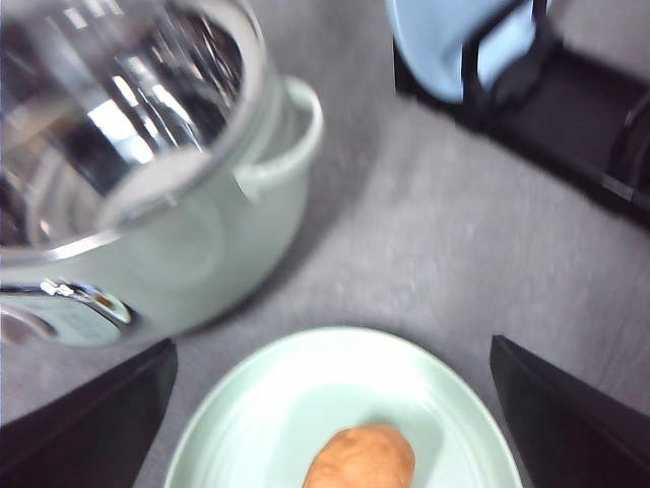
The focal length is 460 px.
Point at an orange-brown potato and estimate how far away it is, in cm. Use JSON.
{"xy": [371, 456], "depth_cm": 23.0}
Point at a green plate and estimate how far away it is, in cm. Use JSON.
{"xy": [321, 381], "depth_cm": 30.3}
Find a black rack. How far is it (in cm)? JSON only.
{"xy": [567, 111], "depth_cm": 38.4}
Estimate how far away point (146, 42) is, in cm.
35.9
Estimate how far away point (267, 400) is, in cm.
30.1
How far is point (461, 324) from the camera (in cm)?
31.5
